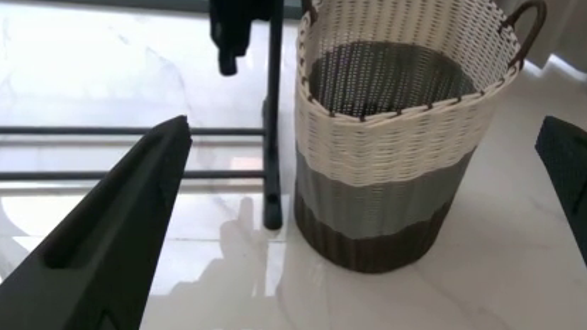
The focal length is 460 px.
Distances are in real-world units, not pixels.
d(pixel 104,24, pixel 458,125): 120.7 cm.
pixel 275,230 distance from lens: 102.3 cm.
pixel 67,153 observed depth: 106.7 cm.
